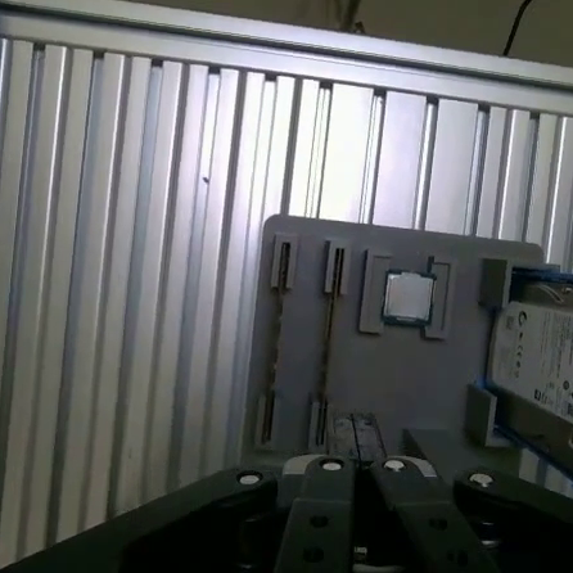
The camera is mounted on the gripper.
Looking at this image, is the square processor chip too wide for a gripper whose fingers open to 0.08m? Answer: no
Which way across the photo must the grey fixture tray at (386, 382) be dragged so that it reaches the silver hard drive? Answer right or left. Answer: right
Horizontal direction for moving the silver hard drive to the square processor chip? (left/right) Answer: left
